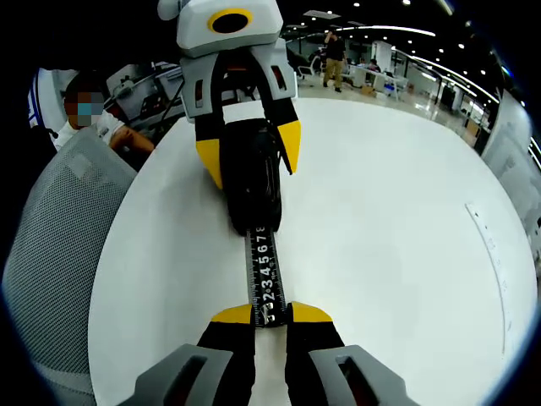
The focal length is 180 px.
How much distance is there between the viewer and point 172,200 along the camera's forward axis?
203 mm

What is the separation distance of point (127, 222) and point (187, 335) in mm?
174

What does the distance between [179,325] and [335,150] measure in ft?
0.95

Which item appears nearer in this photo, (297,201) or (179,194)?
(297,201)

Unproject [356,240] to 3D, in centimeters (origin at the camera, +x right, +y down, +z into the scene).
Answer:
(7.9, 2.4, 15.6)

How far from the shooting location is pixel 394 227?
161 mm

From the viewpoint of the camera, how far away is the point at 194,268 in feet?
0.48

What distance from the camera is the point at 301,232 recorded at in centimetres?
16.6

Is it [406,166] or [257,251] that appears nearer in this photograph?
[257,251]

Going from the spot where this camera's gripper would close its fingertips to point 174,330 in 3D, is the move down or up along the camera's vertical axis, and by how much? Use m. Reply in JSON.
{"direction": "down", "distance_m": 0.035}

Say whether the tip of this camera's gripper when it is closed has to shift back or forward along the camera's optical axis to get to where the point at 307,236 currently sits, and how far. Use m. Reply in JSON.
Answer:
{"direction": "forward", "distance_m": 0.037}

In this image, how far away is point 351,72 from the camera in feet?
9.23

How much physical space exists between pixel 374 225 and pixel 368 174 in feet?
0.28

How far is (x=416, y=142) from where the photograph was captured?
0.948 feet

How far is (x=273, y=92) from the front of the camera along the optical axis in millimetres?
125

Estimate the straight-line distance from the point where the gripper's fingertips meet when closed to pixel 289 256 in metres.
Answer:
0.04

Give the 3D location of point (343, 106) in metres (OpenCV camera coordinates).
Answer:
(0.193, -0.299, 0.396)

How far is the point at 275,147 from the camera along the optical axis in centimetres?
13.6

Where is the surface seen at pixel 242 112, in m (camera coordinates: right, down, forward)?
(-0.078, -0.260, 0.396)

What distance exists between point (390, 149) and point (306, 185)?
203 millimetres

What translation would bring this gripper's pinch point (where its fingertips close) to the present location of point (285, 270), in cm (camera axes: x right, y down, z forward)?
(0.6, -1.6, 1.8)

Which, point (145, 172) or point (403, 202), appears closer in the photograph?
point (403, 202)

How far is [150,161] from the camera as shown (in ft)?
0.92

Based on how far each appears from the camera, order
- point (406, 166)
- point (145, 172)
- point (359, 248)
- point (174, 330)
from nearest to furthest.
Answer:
point (174, 330), point (359, 248), point (406, 166), point (145, 172)

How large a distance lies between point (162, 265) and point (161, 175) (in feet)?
0.53

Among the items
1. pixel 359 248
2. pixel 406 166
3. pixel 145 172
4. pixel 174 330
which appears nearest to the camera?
pixel 174 330

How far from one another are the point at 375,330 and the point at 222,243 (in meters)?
0.16
